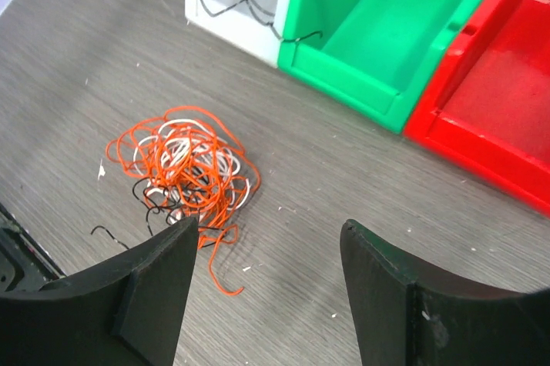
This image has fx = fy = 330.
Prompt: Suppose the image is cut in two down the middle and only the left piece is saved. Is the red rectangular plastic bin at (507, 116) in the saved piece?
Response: no

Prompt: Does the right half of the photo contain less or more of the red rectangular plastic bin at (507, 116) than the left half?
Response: more

